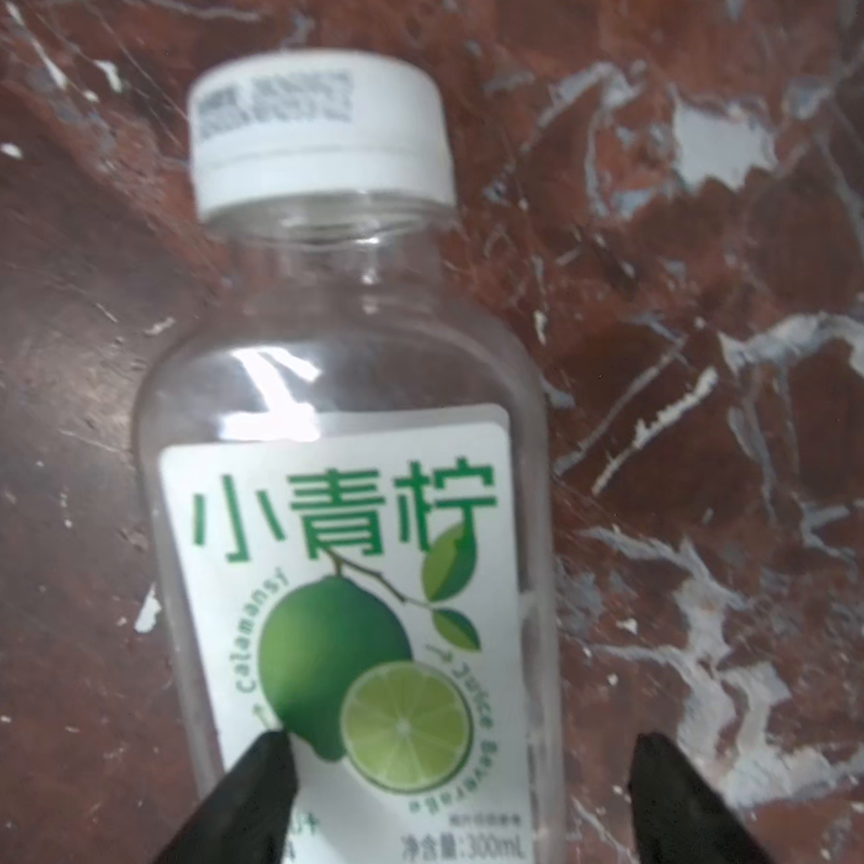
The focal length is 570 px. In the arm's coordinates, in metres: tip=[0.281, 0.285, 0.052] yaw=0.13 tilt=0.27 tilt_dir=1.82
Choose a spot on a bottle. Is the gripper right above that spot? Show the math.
Bottle: pixel (343, 417)
Spot straight below the gripper: (447, 759)
Offset right in the picture ≈ -0.015 m
Offset up in the picture ≈ 0.054 m
Picture right, in the arm's axes = (cos(yaw), sin(yaw)) = (cos(0.13), sin(0.13)) = (0.992, 0.130)
Picture up, in the arm's axes = (-sin(yaw), cos(yaw)) = (-0.130, 0.992)
Move = offset right × picture right + offset up × picture up = -0.015 × (0.992, 0.130) + 0.054 × (-0.130, 0.992) = (-0.022, 0.052) m
Goal = tip + move = (0.281, 0.285) + (-0.022, 0.052) = (0.259, 0.337) m
Length of the move = √((-0.022)² + 0.052²) = 0.056 m
Lined up (within 0.02 m)? 0.056 ≥ 0.02, so no
